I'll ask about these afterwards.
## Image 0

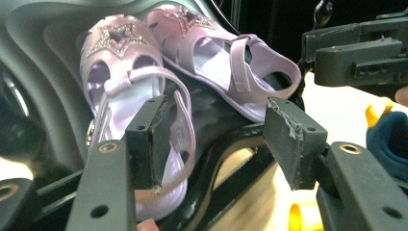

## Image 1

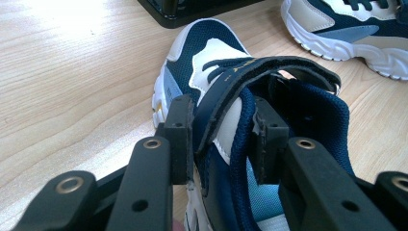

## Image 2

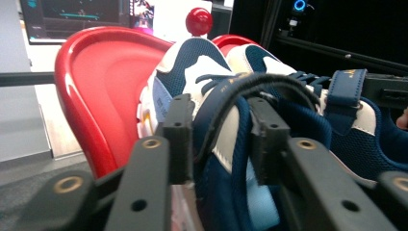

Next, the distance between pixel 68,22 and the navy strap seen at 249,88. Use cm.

148

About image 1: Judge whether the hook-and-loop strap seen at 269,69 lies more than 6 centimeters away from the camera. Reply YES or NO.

YES.

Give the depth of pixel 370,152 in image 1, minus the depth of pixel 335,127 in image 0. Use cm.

-16

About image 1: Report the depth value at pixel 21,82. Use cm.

16

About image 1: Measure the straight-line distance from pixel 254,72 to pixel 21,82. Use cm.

18

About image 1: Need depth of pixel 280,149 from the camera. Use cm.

8

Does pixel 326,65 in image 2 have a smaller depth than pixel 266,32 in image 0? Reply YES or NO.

YES.

